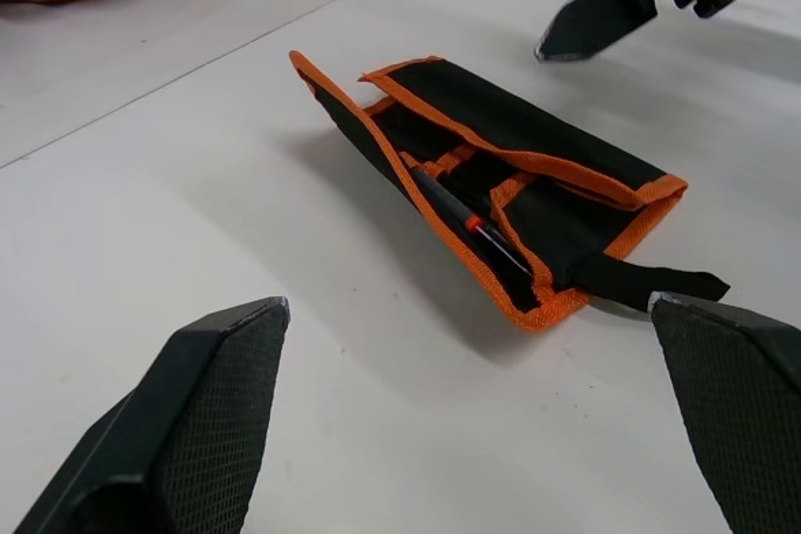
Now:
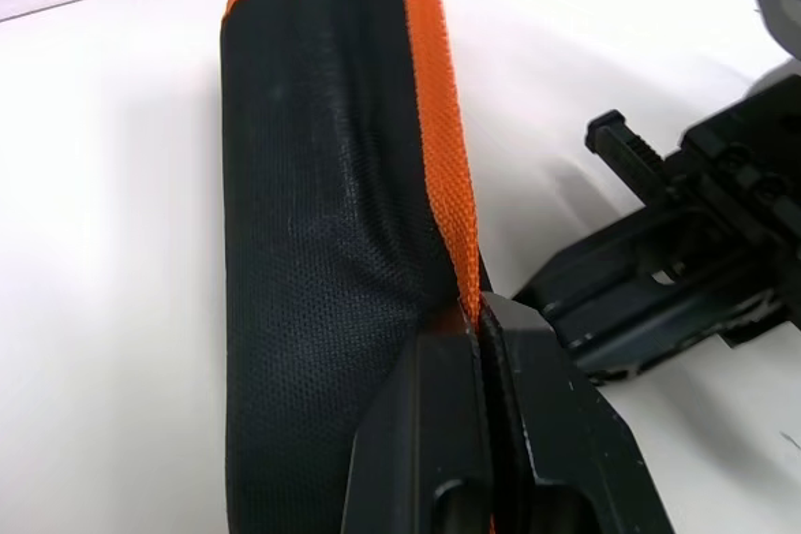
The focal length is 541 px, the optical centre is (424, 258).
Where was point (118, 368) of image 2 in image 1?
[301, 211]
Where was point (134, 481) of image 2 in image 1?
[323, 247]
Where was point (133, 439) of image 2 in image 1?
[318, 234]
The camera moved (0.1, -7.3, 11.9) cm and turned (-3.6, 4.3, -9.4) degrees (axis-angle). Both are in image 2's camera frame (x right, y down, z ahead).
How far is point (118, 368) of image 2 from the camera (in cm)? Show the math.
Same point in image 1: (301, 211)
Lens distortion: small
With the camera's turn undone = (301, 211) rotated by (3.6, -4.3, 9.4) degrees = (269, 152)
Parallax in y = 152 - 368 = -216 px
Pixels from centre = 152 - 258 = -106 px
Depth = (focal length * move down - pixels from centre * move ahead) / parallax = (541 * (-7.3) - (-106) * 11.9) / (-216) = (-3949.3 - (-1261.4)) / (-216) = -2687.9 / (-216) = 12.4 cm
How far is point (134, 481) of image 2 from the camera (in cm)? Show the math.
Same point in image 1: (323, 247)
Lens distortion: small
With the camera's turn undone = (323, 247) rotated by (3.6, -4.3, 9.4) degrees = (286, 192)
Parallax in y = 192 - 481 = -289 px
Pixels from centre = 192 - 258 = -66 px
Depth = (focal length * move down - pixels from centre * move ahead) / parallax = (541 * (-7.3) - (-66) * 11.9) / (-289) = (-3949.3 - (-785.4)) / (-289) = -3163.9 / (-289) = 10.9 cm
